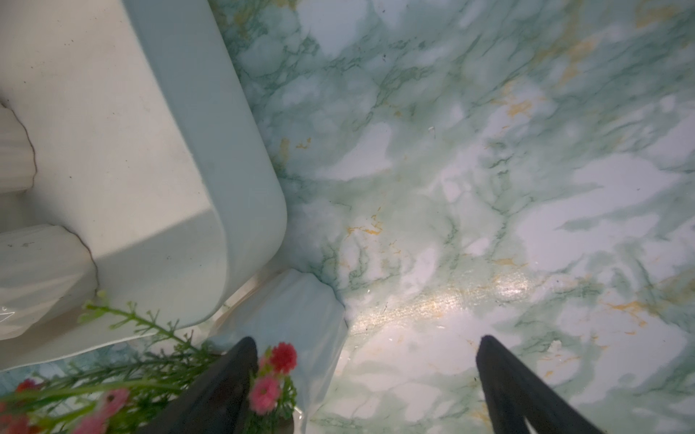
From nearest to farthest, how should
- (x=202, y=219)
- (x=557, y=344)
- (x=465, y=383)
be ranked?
(x=557, y=344) < (x=465, y=383) < (x=202, y=219)

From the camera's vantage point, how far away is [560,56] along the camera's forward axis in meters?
0.14

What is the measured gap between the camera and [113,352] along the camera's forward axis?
0.926ft

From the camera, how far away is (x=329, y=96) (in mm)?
173

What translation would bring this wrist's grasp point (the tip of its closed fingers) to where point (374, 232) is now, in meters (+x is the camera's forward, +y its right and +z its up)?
(0.092, 0.011, 0.036)

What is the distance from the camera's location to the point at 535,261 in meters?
0.17

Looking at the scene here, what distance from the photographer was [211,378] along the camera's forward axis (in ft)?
0.26

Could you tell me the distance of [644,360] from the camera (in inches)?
6.48

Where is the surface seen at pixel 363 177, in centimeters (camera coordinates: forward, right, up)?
(18.0, 0.3, 2.4)

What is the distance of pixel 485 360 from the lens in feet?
0.28

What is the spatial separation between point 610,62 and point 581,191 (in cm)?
6.9

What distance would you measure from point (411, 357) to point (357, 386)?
0.06 m

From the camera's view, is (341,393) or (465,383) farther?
(341,393)

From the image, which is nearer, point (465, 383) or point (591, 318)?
point (591, 318)

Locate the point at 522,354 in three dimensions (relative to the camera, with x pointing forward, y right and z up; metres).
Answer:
(0.181, 0.121, -0.099)

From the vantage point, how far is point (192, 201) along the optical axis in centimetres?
21.5

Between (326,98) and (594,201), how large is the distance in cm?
18.6

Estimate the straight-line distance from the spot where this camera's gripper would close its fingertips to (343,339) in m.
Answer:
0.12

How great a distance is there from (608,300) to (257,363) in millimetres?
217

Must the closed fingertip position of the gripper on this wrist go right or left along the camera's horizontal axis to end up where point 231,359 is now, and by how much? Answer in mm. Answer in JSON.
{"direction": "left", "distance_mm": 48}

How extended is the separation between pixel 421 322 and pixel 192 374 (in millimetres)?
151

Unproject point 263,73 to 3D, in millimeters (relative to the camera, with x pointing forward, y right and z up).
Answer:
(180, -71, 96)

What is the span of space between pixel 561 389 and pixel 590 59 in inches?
8.27

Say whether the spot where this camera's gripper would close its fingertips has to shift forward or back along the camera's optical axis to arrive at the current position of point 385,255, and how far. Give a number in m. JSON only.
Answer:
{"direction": "forward", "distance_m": 0.093}

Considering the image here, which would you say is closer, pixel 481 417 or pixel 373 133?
pixel 373 133

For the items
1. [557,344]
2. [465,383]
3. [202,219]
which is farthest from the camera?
[202,219]

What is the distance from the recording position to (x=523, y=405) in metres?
0.07
